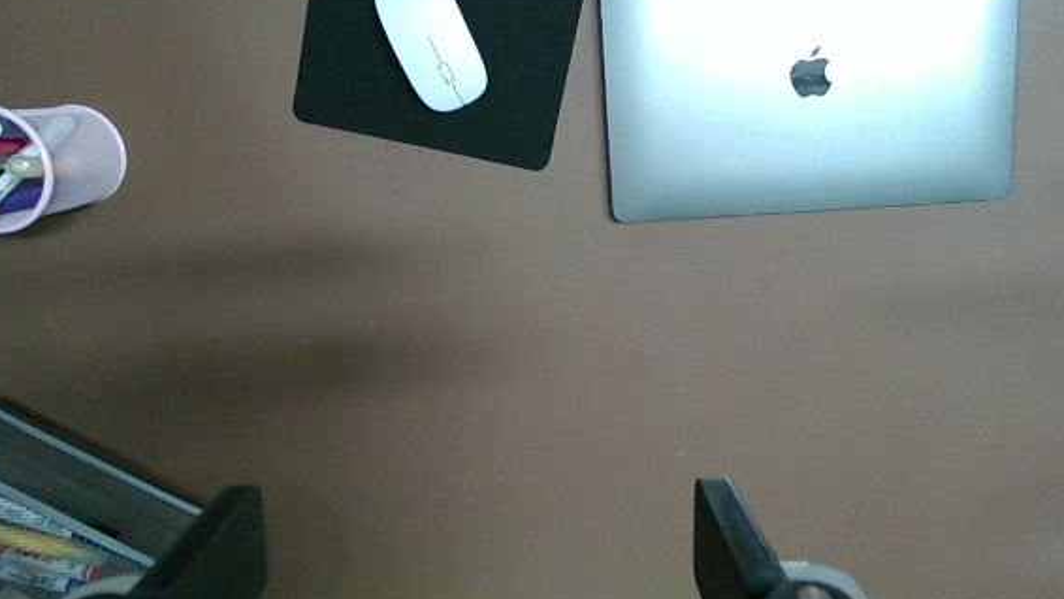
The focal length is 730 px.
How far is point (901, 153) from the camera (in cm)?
54.9
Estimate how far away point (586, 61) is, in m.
0.556
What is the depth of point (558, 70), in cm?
55.8
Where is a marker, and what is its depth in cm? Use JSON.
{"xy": [23, 196], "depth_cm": 51.2}
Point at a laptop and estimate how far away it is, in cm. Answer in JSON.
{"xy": [827, 64], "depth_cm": 54.0}
